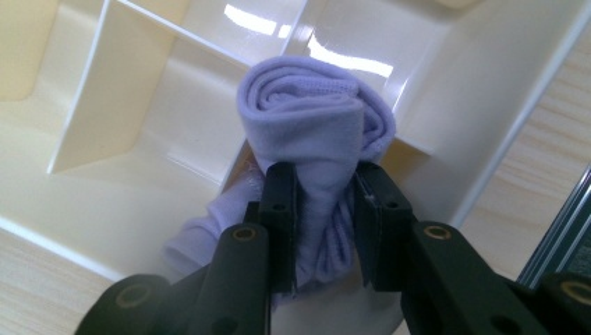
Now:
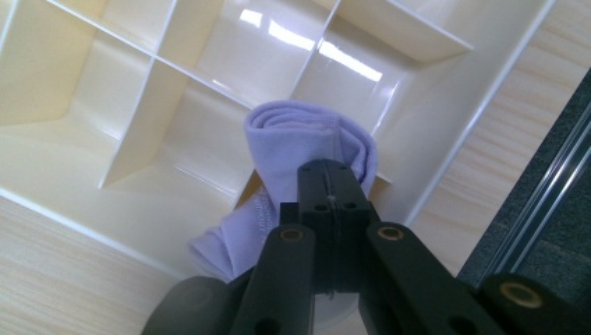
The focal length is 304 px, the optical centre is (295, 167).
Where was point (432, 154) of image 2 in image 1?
[498, 105]
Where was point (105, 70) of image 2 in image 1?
[74, 40]
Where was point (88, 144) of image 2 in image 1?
[52, 127]
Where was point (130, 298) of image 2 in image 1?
hidden
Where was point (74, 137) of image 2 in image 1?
[36, 119]
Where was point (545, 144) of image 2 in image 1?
hidden
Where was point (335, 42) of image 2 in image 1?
out of view
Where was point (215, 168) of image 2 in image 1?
[206, 155]
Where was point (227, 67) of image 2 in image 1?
[218, 30]
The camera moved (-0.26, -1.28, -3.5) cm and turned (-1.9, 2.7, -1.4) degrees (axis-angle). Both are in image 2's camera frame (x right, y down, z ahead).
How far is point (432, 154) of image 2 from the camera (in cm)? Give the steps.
Same point in image 1: (498, 105)
Lens distortion: small
Without the rotation = (498, 105) rotated by (1.9, -2.7, 1.4) degrees = (481, 101)
Shift in y = 101 - 154 = -53 px
Pixels from centre = 101 - 167 = -66 px
Depth = (focal length * move down - pixels from centre * move ahead) / shift = (304 * (-1.28) - (-66) * (-3.5)) / (-53) = (-389.12 - 231) / (-53) = -620.12 / (-53) = 11.7 cm
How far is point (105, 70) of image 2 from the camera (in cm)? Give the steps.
Same point in image 1: (74, 40)
Lens distortion: small
Without the rotation = (74, 40) rotated by (1.9, -2.7, 1.4) degrees = (51, 17)
Shift in x = 51 - 105 = -54 px
Pixels from centre = 51 - 295 = -244 px
Depth = (focal length * move right - pixels from centre * move ahead) / shift = (304 * (-0.26) - (-244) * (-3.5)) / (-54) = (-79.04 - 854) / (-54) = -933.04 / (-54) = 17.3 cm
